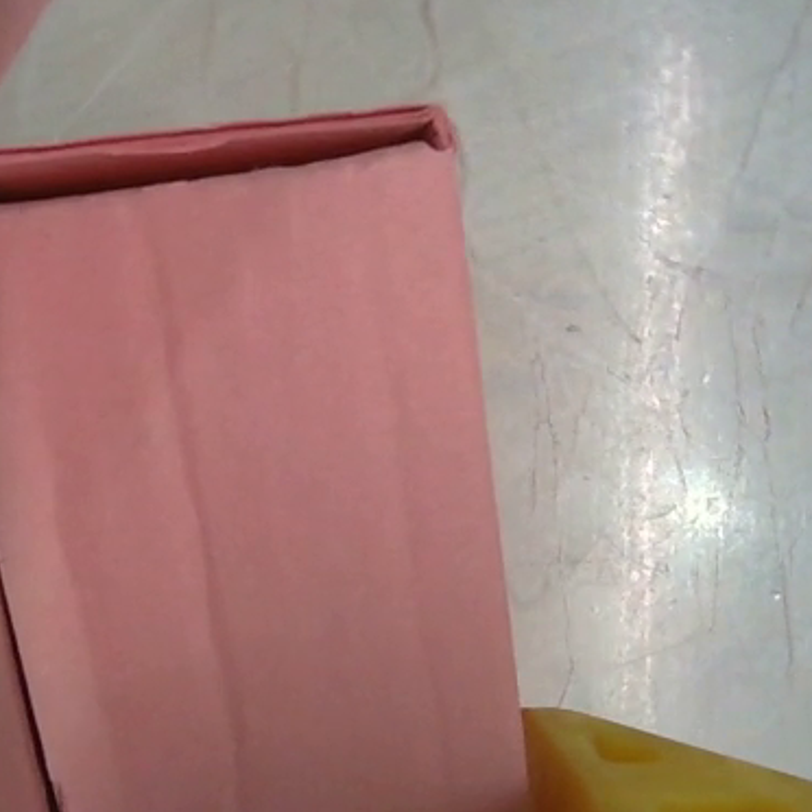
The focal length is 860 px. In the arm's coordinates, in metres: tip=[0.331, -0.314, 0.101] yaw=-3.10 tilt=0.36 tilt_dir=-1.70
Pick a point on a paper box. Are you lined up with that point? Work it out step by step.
Paper box: pixel (53, 492)
Spot straight below the gripper: (302, 759)
Error right in the image ≈ -0.022 m
Error up in the image ≈ 0.033 m
Image right, in the arm's axes = (cos(yaw), sin(yaw)) = (cos(-3.10), sin(-3.10)) = (-0.999, -0.042)
Image up, in the arm's axes = (-sin(yaw), cos(yaw)) = (0.042, -0.999)
Move = error right × image right + error up × image up = -0.022 × (-0.999, -0.042) + 0.033 × (0.042, -0.999) = (0.023, -0.032) m
Target = tip + move = (0.331, -0.314) + (0.023, -0.032) = (0.354, -0.346) m
Distance to move = √(0.023² + (-0.032)²) = 0.039 m
Lined up (within 0.02 m)? 0.039 ≥ 0.02, so no
